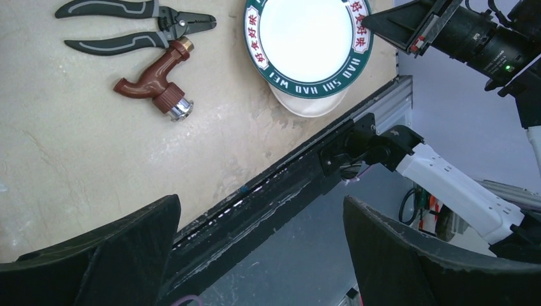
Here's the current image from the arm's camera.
How far in front of the end effector tip, along its axis, is the green-rimmed plate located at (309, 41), in cm? A rough figure will do. Reply in plain English. The axial distance from the jaws to the green-rimmed plate is 34 cm.
How far in front of the end effector tip, along its axis, is the brown tap fitting, in cm? A rough figure will do. Reply in plain English. The axial distance from the jaws to the brown tap fitting is 20 cm.
how much left or right till im lined up with the brown tap fitting
(Unit: cm) A rough figure will do. Reply in plain English. The lateral offset of the brown tap fitting from the gripper fingertips is 14 cm left.
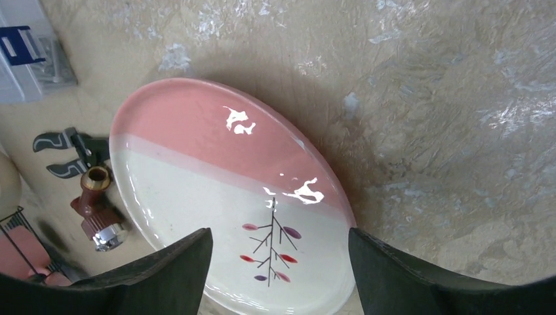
How far in front of the end effector tip, along its axis, is the pliers, in cm? A rough figure will do. Reply in plain English. The axial distance from the jaws to the pliers is 14 cm.
How far in front of the end effector tip, along its axis, is the pink plate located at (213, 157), in cm? A rough figure will do. Reply in plain English. The axial distance from the jaws to the pink plate is 6 cm.
how much left or right till im lined up with the pink plate
(Unit: cm) A rough figure will do. Reply in plain English. The lateral offset of the pink plate from the gripper fingertips is 4 cm left.
